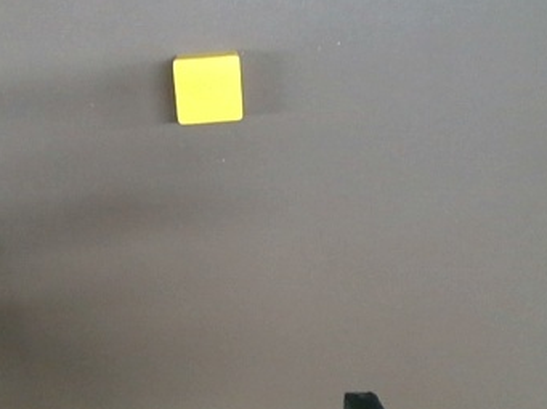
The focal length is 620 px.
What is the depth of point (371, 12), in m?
0.495
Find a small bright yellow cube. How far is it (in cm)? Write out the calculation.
Position in the image: (207, 79)
Edges: (206, 55), (209, 123)
Apparent span = sqrt((209 - 206)**2 + (123 - 55)**2) = 68 px
Real span ~ 5.2 cm
Depth = focal length * real span / apparent span = 620 * 5.2 / 68 = 47.4 cm
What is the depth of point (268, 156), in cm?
53.1
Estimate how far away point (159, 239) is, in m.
0.555
